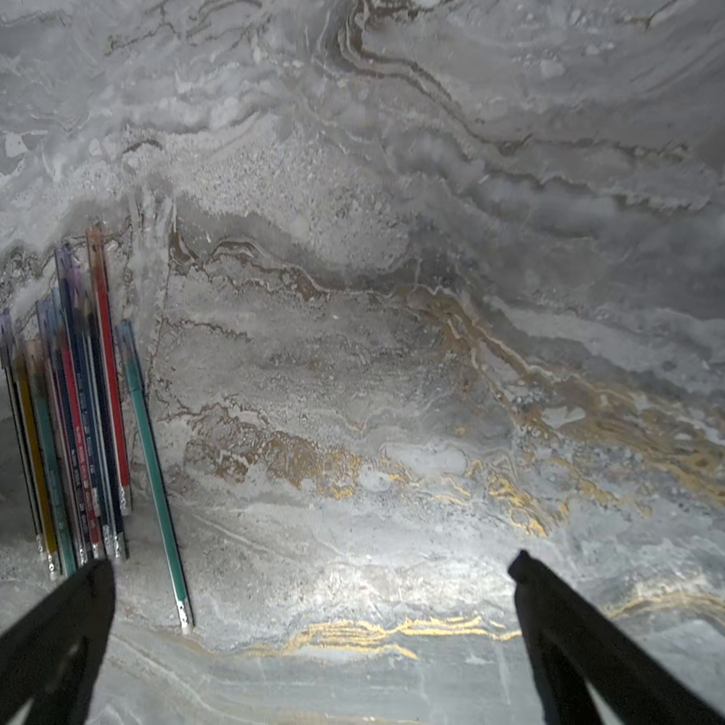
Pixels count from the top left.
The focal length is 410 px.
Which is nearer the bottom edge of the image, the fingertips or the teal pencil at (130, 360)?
The fingertips are closer to the bottom edge than the teal pencil at (130, 360).
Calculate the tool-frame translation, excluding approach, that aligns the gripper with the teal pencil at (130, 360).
Go 13.6 centimetres to the left and 4.4 centimetres down.
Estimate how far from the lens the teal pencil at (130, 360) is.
Looks like 28.7 centimetres.
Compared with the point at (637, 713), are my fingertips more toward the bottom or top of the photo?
The fingertips are nearer the top of the photo than the point at (637, 713).
